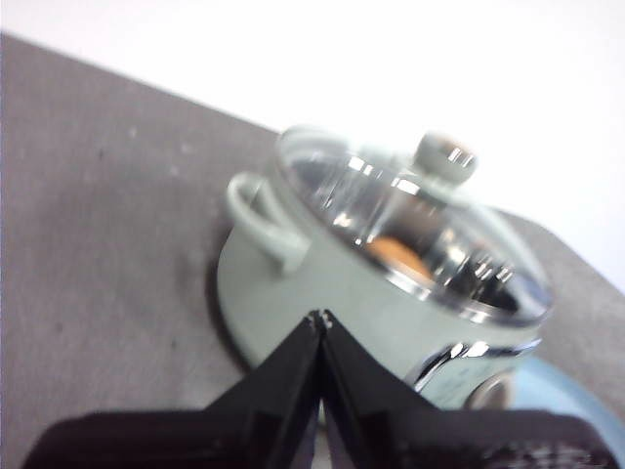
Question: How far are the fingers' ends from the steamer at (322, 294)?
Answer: 127 millimeters

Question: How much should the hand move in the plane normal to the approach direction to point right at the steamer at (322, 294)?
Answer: right by 2 millimeters, down by 52 millimeters

